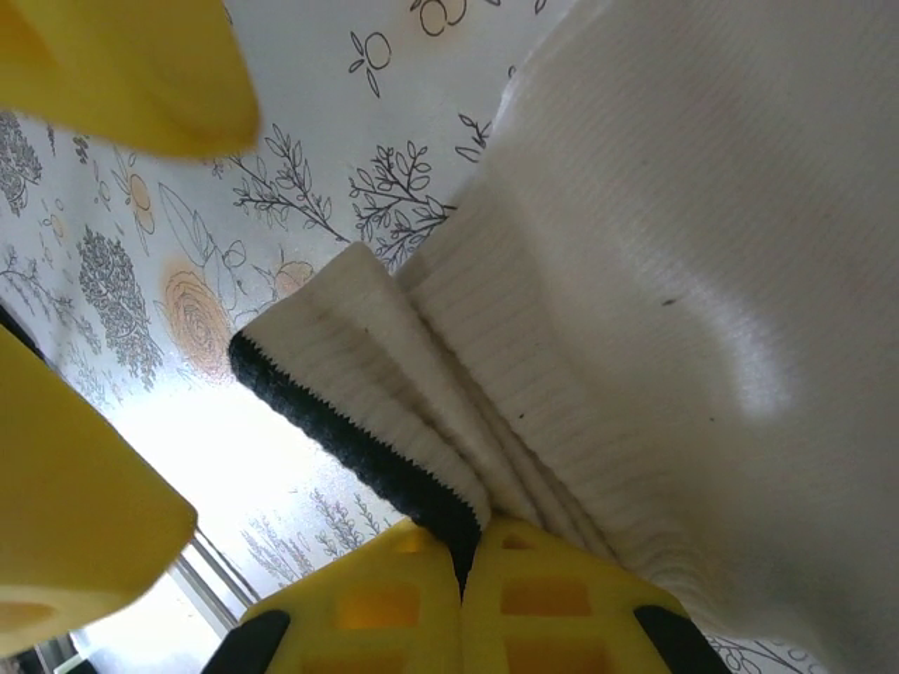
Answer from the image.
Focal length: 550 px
<question>Lateral shift needed to align the end effector with the cream sock @ x=701, y=282?
A) left by 3.0 centimeters
B) right by 3.0 centimeters</question>
<answer>B</answer>
<question>Does the hand have to go higher or lower in its camera image to point at the cream sock @ x=701, y=282?
A) up
B) down</question>
<answer>A</answer>
